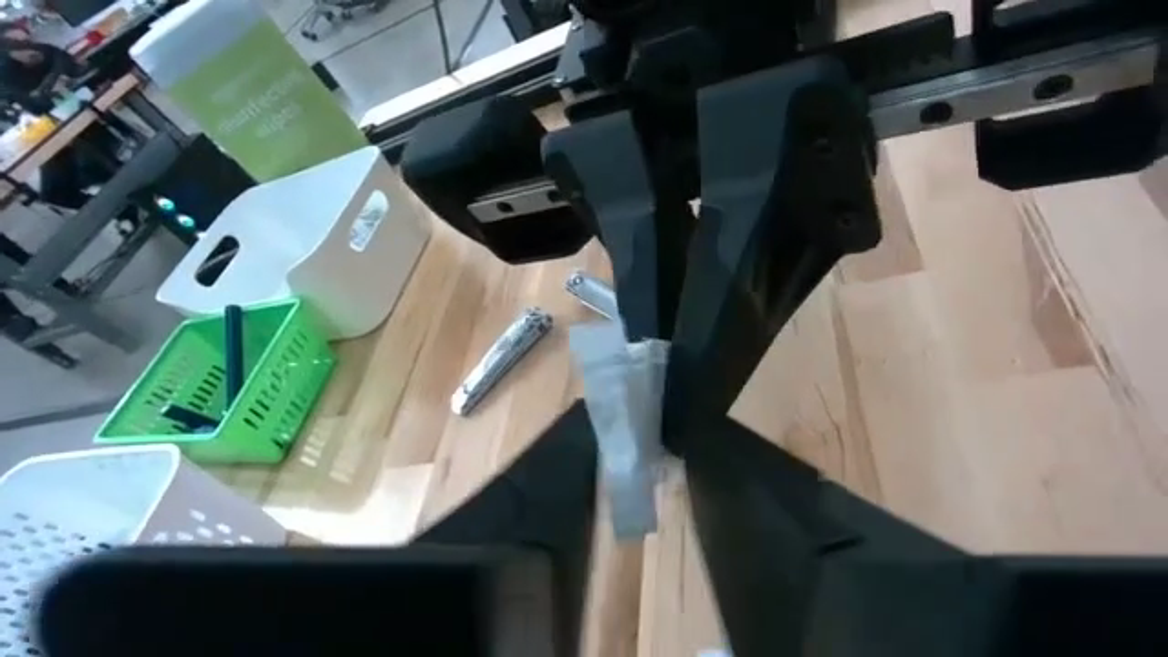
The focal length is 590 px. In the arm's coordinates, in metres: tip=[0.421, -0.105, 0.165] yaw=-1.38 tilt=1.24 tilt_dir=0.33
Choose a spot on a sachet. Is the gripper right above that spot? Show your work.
Sachet: at (626, 429)
Where the gripper would land: (642, 436)
Offset right in the image ≈ 0.000 m
Offset up in the image ≈ -0.006 m
Image right, in the arm's axes = (cos(yaw), sin(yaw)) = (cos(-1.38), sin(-1.38)) = (0.190, -0.982)
Image up, in the arm's axes = (-sin(yaw), cos(yaw)) = (0.982, 0.190)
Move = offset right × image right + offset up × image up = 0.000 × (0.190, -0.982) + (-0.006) × (0.982, 0.190) = (-0.006, -0.001) m
Target = tip + move = (0.421, -0.105) + (-0.006, -0.001) = (0.415, -0.106) m
Length of the move = √((-0.006)² + (-0.001)²) = 0.006 m
Lined up (within 0.02 m)? 0.006 < 0.02, so yes
